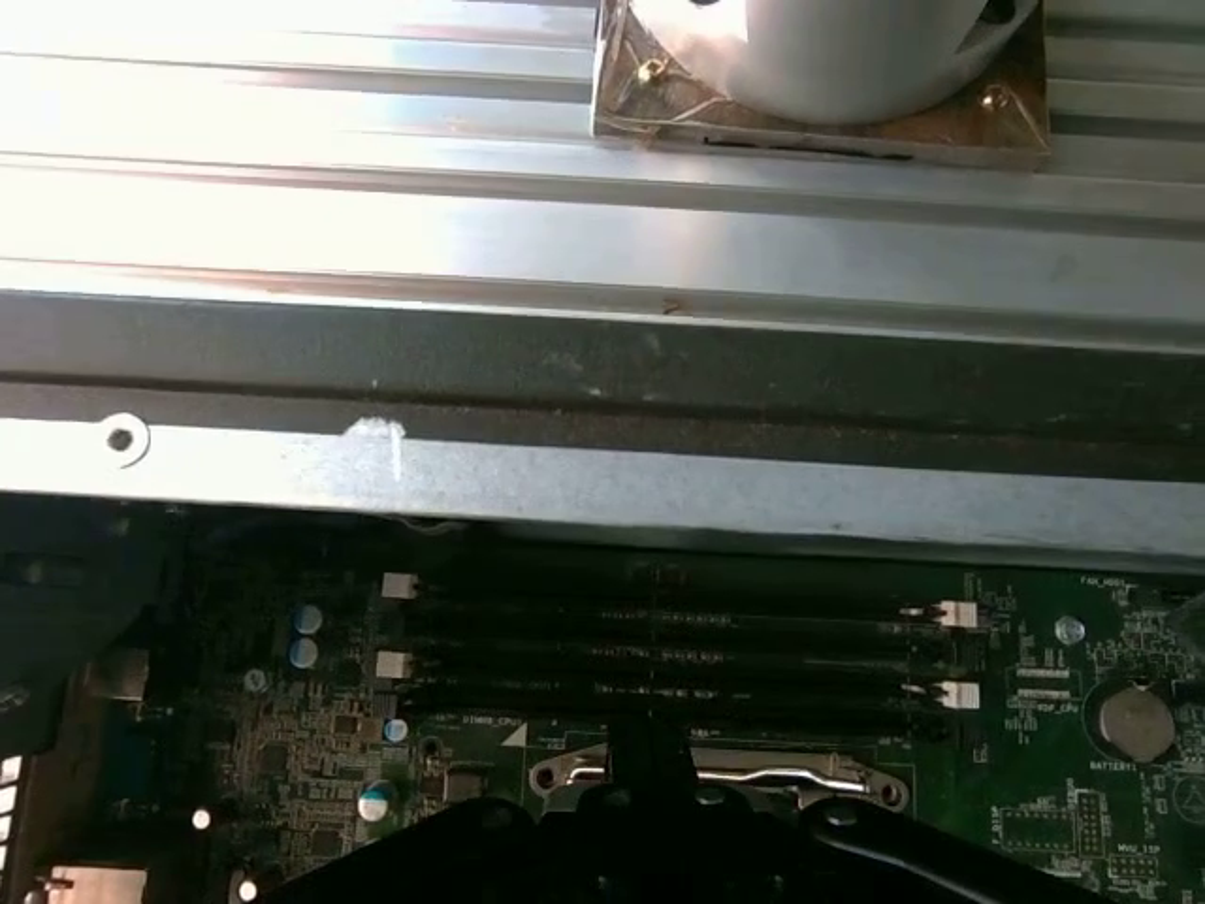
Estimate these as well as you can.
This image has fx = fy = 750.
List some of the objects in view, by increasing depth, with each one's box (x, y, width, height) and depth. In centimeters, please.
1. black memory slot: [403, 684, 546, 56]; 20.3 cm
2. black memory slot: [431, 670, 509, 38]; 20.5 cm
3. black memory slot: [416, 655, 520, 46]; 20.5 cm
4. green computer motherboard: [173, 539, 1032, 365]; 20.6 cm
5. black memory slot: [407, 603, 538, 39]; 20.8 cm
6. black memory slot: [418, 586, 522, 37]; 21.0 cm
7. white robot base: [593, 0, 458, 170]; 25.7 cm

